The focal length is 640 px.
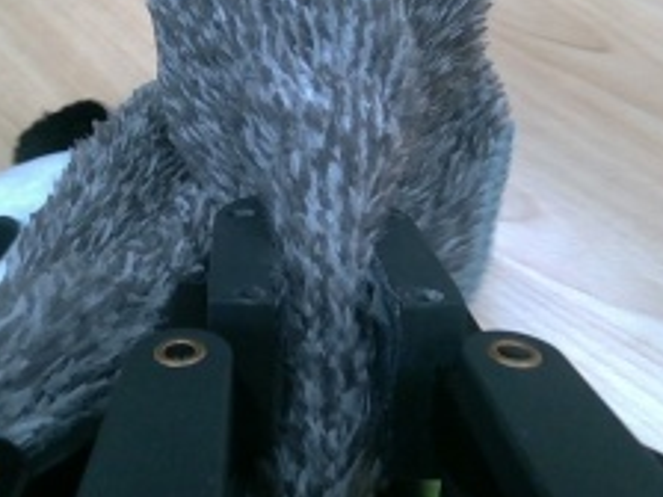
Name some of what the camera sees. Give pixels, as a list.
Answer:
- grey fuzzy sock (327, 81)

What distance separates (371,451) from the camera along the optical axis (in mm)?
83

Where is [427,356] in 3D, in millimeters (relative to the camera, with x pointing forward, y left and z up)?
(79, -11, -13)

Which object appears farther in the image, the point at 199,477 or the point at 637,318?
the point at 637,318

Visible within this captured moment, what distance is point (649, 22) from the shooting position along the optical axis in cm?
22.7

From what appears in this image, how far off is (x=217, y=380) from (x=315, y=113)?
4.1 cm

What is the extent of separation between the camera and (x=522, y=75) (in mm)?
228

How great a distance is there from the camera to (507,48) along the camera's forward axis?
0.232m

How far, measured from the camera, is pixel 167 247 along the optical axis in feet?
0.310

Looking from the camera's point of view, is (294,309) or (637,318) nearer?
(294,309)

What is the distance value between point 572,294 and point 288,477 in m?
0.149

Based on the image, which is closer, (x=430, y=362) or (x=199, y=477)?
(x=199, y=477)

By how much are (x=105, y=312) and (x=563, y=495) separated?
61mm

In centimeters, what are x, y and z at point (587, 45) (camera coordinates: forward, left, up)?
(22.8, -8.7, 7.0)

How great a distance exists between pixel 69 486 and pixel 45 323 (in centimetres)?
2.8

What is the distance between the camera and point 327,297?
0.084 metres

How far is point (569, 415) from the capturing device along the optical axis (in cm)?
6.6

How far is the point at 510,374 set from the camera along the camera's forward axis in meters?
0.072
